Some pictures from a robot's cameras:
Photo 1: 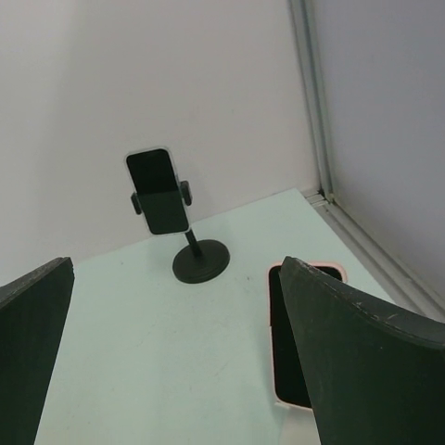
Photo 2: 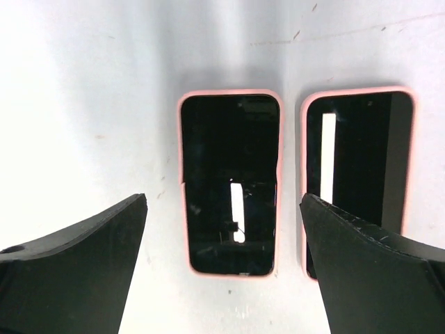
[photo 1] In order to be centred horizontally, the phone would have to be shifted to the right.
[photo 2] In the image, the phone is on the right.
